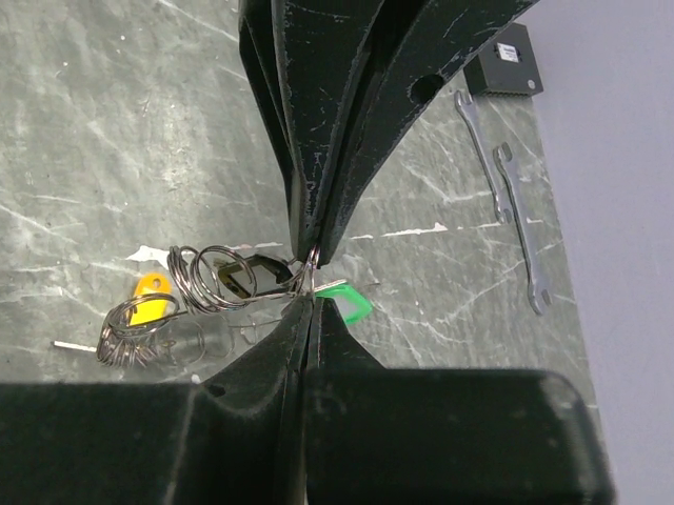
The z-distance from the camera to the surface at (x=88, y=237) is 27.0 cm.
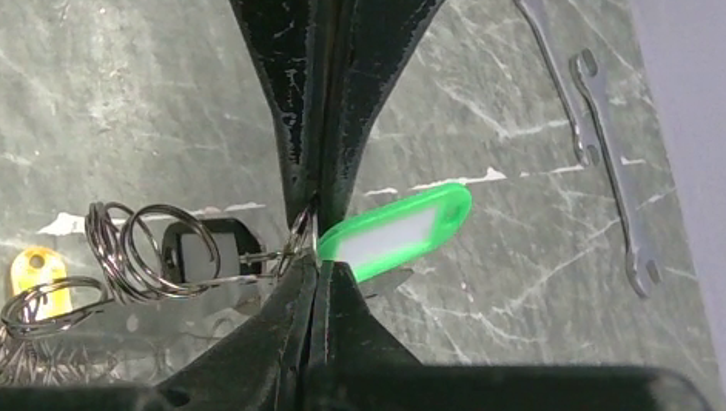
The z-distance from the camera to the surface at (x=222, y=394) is 7.6 cm.
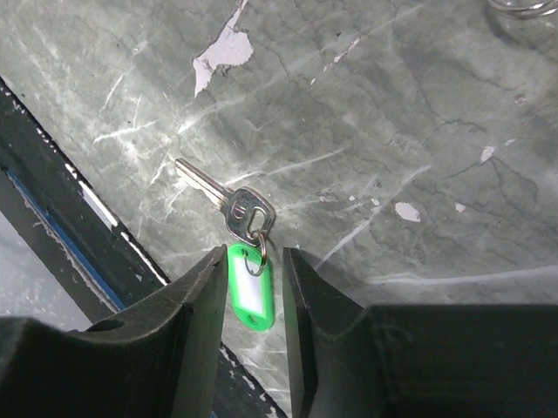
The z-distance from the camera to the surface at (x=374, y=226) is 12.8 cm.
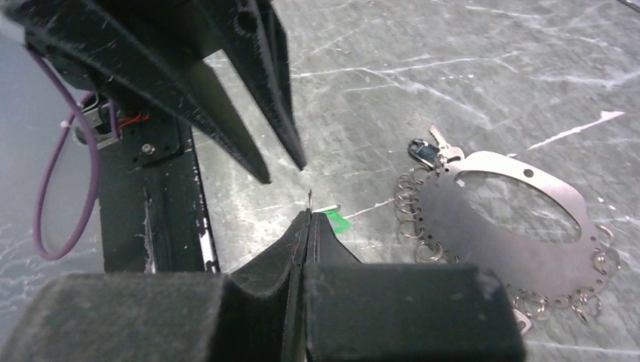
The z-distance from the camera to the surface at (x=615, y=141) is 31.2 cm.
